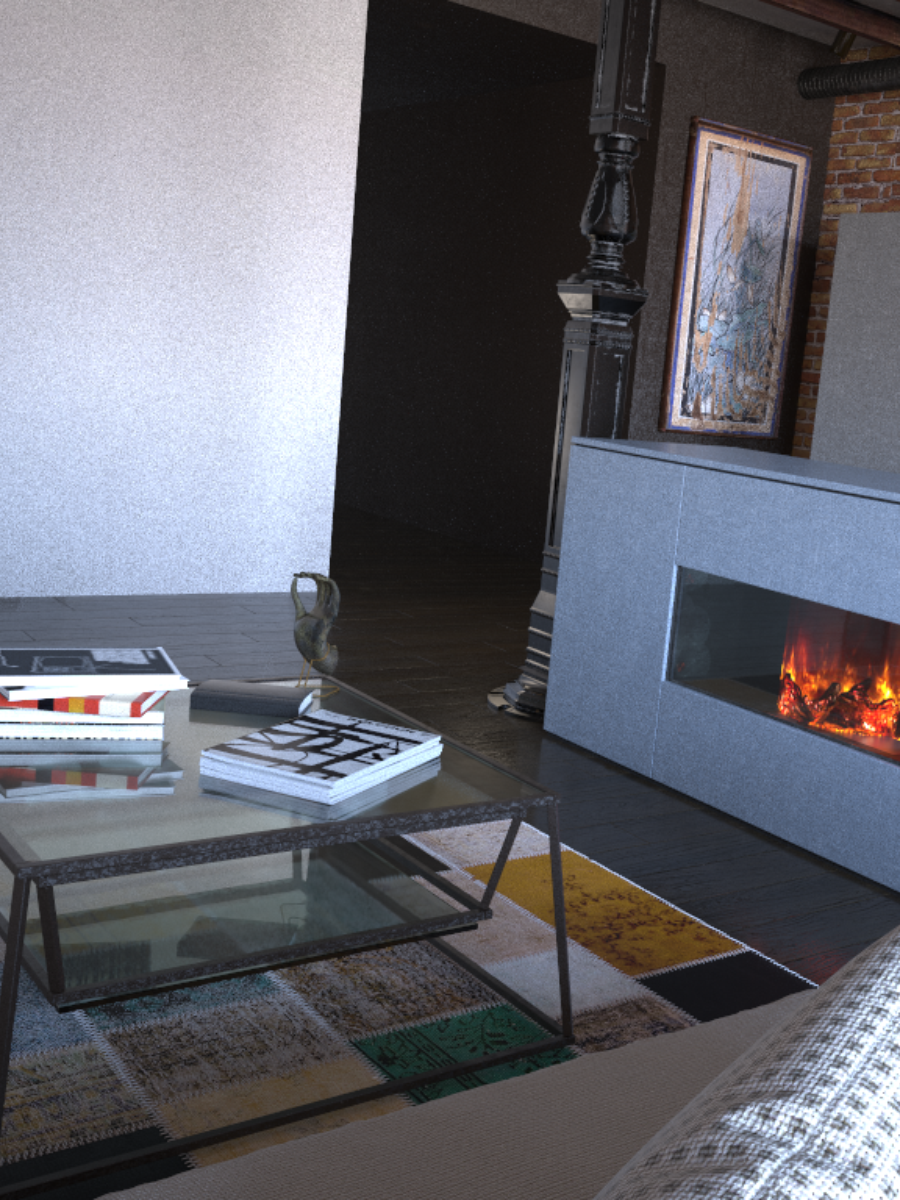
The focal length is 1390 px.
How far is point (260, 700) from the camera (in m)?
2.341
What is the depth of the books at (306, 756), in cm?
207.2
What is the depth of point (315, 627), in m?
2.422
